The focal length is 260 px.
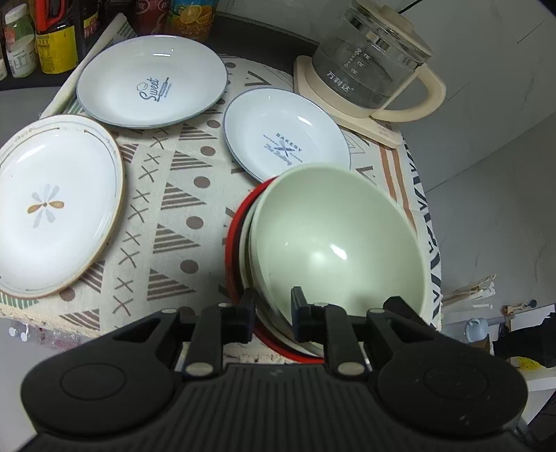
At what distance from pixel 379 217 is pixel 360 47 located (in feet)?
0.81

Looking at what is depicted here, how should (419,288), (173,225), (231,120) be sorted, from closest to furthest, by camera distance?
(419,288), (173,225), (231,120)

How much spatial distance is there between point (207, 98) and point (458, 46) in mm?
546

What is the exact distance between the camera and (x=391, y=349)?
2.60 inches

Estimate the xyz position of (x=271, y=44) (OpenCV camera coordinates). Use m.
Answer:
(-0.005, -0.348, 0.387)

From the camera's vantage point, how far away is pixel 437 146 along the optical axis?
0.70m

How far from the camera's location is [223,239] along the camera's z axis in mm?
264

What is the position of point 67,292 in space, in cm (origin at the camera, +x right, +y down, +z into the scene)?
(-19.4, 5.5, 18.1)

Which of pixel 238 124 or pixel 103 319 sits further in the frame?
pixel 238 124

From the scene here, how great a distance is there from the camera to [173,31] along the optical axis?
0.30m

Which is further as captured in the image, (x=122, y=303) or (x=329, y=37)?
(x=329, y=37)

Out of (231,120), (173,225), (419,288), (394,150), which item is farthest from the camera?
(394,150)

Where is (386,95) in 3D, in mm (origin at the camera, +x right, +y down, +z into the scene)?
(173, -213, 335)

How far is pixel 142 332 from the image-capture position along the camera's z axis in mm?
79

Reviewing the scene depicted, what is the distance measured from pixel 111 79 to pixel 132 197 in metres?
0.19

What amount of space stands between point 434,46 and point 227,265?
0.59 metres

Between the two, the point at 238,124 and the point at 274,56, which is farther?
the point at 274,56

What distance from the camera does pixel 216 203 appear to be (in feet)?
0.89

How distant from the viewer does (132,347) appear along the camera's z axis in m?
0.06

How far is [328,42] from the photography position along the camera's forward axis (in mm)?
308

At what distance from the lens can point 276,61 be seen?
389 millimetres

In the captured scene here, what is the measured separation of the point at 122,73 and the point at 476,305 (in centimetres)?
94.1

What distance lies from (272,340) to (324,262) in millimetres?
86
